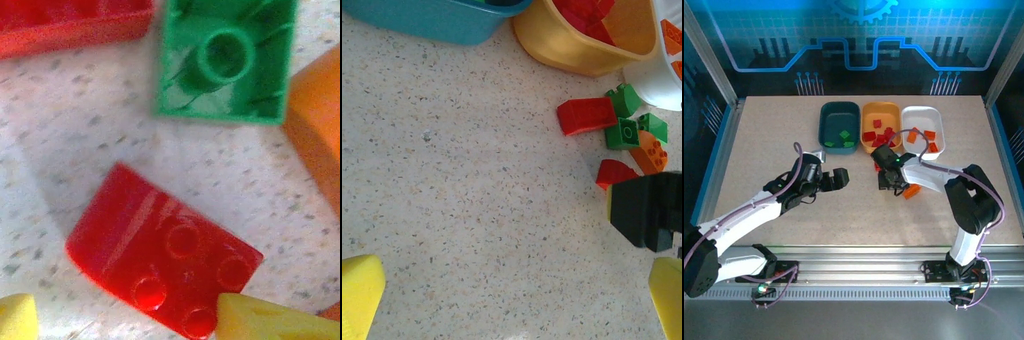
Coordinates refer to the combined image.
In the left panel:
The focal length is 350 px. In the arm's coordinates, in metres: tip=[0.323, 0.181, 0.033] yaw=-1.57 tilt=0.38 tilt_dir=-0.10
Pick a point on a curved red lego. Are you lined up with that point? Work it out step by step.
Curved red lego: at (163, 249)
Where the gripper would land: (125, 309)
Gap right in the picture ≈ 0.010 m
Gap up in the picture ≈ 0.016 m
Picture right, in the arm's axes = (cos(yaw), sin(yaw)) = (cos(-1.57), sin(-1.57)) = (0.001, -1.000)
Picture up, in the arm's axes = (-sin(yaw), cos(yaw)) = (1.000, 0.001)
Move = gap right × picture right + gap up × picture up = 0.010 × (0.001, -1.000) + 0.016 × (1.000, 0.001) = (0.016, -0.010) m
Target = tip + move = (0.323, 0.181) + (0.016, -0.010) = (0.339, 0.171) m
Length of the move = √(0.016² + (-0.010)²) = 0.019 m
Lined up (within 0.02 m)? 0.019 < 0.02, so yes
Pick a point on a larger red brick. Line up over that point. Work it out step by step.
Larger red brick: at (13, 5)
Where the gripper would land: (125, 309)
Gap right in the picture ≈ -0.027 m
Gap up in the picture ≈ 0.077 m
Picture right, in the arm's axes = (cos(yaw), sin(yaw)) = (cos(-1.57), sin(-1.57)) = (0.001, -1.000)
Picture up, in the arm's axes = (-sin(yaw), cos(yaw)) = (1.000, 0.001)
Move = gap right × picture right + gap up × picture up = -0.027 × (0.001, -1.000) + 0.077 × (1.000, 0.001) = (0.077, 0.027) m
Target = tip + move = (0.323, 0.181) + (0.077, 0.027) = (0.400, 0.208) m
Length of the move = √(0.077² + 0.027²) = 0.082 m
Lined up to begin with (within 0.02 m)? 0.082 ≥ 0.02, so no
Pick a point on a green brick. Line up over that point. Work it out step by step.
Green brick: at (226, 54)
Where the gripper would land: (125, 309)
Gap right in the picture ≈ 0.027 m
Gap up in the picture ≈ 0.068 m
Picture right, in the arm's axes = (cos(yaw), sin(yaw)) = (cos(-1.57), sin(-1.57)) = (0.001, -1.000)
Picture up, in the arm's axes = (-sin(yaw), cos(yaw)) = (1.000, 0.001)
Move = gap right × picture right + gap up × picture up = 0.027 × (0.001, -1.000) + 0.068 × (1.000, 0.001) = (0.068, -0.027) m
Target = tip + move = (0.323, 0.181) + (0.068, -0.027) = (0.391, 0.154) m
Length of the move = √(0.068² + (-0.027)²) = 0.073 m
Lined up to begin with (within 0.02 m)? 0.073 ≥ 0.02, so no
